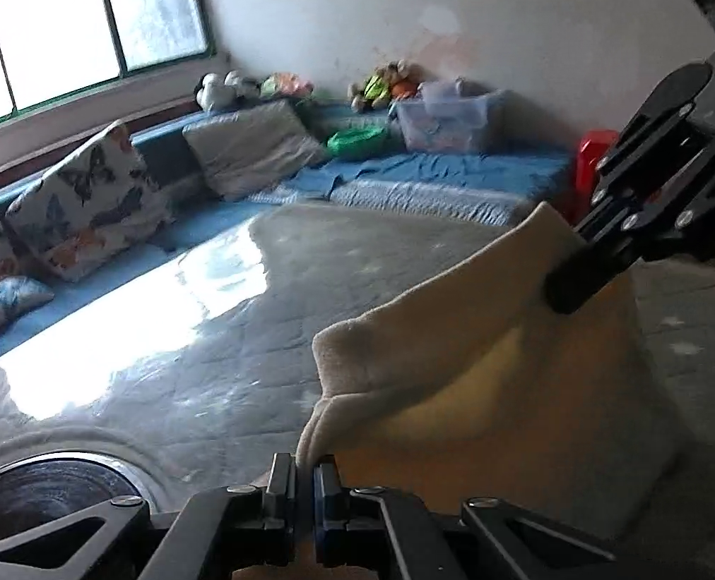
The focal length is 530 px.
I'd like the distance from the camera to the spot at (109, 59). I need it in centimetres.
262.5 cm
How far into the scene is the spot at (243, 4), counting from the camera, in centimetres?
279.2 cm
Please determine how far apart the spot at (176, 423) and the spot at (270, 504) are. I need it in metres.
0.283 m
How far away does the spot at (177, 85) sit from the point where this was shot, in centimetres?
286.8 cm
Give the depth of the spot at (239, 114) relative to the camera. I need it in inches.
93.3 in
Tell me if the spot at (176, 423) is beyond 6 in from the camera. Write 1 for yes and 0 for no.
1
